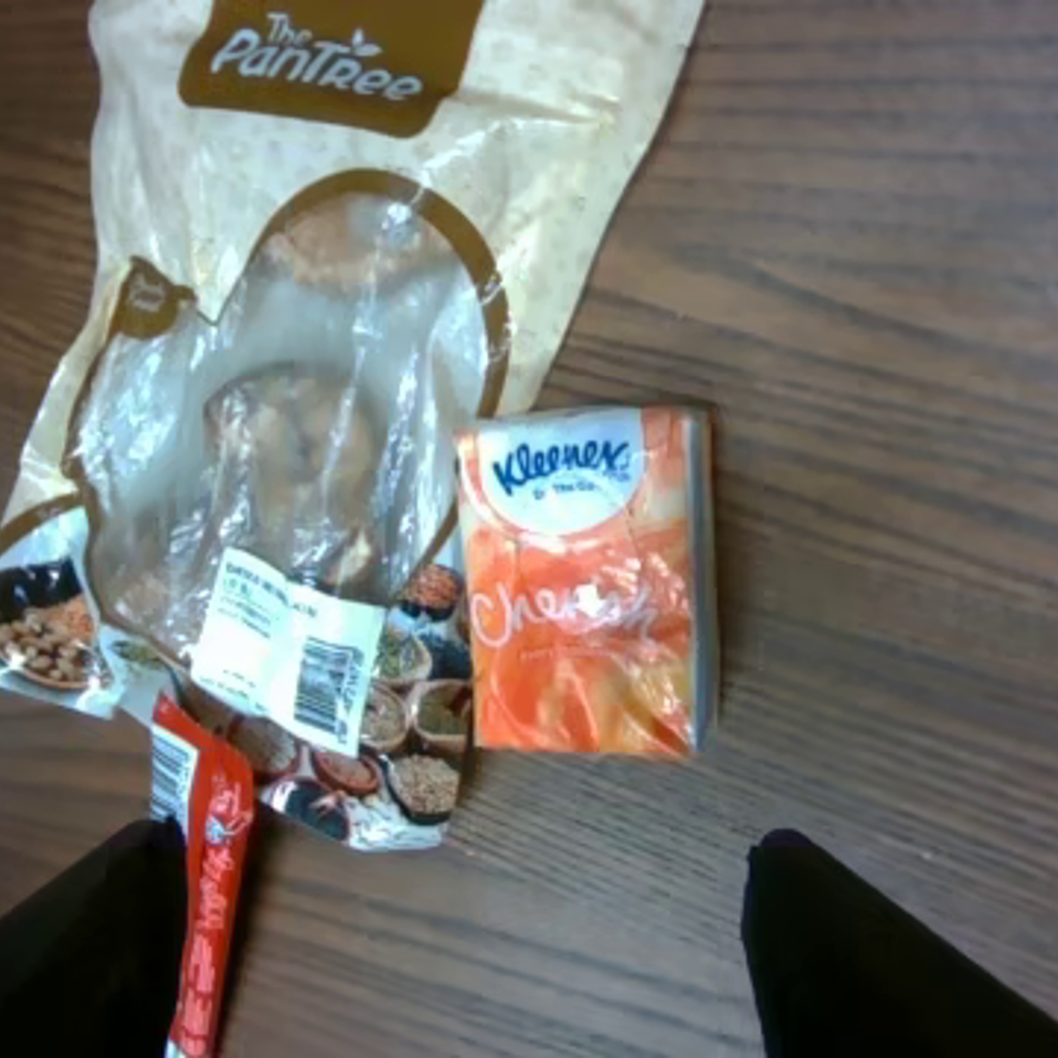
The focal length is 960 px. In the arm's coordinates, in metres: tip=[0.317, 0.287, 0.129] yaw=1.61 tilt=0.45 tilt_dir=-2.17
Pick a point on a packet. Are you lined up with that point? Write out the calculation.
Packet: at (589, 553)
Spot straight below the gripper: (673, 613)
Error right in the image ≈ -0.018 m
Error up in the image ≈ 0.012 m
Image right, in the arm's axes = (cos(yaw), sin(yaw)) = (cos(1.61), sin(1.61)) = (-0.039, 0.999)
Image up, in the arm's axes = (-sin(yaw), cos(yaw)) = (-0.999, -0.039)
Move = error right * image right + error up * image up = -0.018 * (-0.039, 0.999) + 0.012 * (-0.999, -0.039) = (-0.011, -0.018) m
Goal = tip + move = (0.317, 0.287) + (-0.011, -0.018) = (0.306, 0.269) m
Length of the move = sqrt((-0.011)^2 + (-0.018)^2) = 0.021 m
Lined up (within 0.02 m)? 0.021 >= 0.02, so no
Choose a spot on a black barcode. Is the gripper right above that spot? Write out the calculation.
Black barcode: at (327, 665)
Spot straight below the gripper: (673, 613)
Error right in the image ≈ -0.082 m
Error up in the image ≈ -0.020 m
Image right, in the arm's axes = (cos(yaw), sin(yaw)) = (cos(1.61), sin(1.61)) = (-0.039, 0.999)
Image up, in the arm's axes = (-sin(yaw), cos(yaw)) = (-0.999, -0.039)
Move = error right * image right + error up * image up = -0.082 * (-0.039, 0.999) + (-0.020) * (-0.999, -0.039) = (0.023, -0.081) m
Goal = tip + move = (0.317, 0.287) + (0.023, -0.081) = (0.340, 0.206) m
Length of the move = sqrt(0.023^2 + (-0.081)^2) = 0.084 m
Lined up (within 0.02 m)? 0.084 >= 0.02, so no
